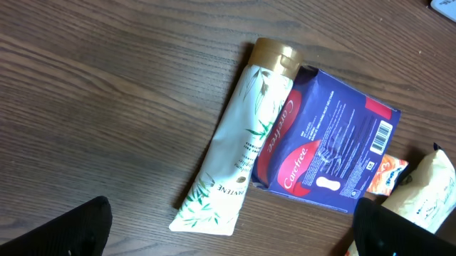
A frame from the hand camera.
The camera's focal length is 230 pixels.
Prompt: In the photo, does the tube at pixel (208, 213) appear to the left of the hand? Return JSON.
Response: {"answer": true}

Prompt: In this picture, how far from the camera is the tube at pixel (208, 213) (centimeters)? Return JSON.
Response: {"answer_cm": 23.3}

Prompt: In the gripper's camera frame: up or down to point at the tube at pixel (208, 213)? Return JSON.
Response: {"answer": "down"}

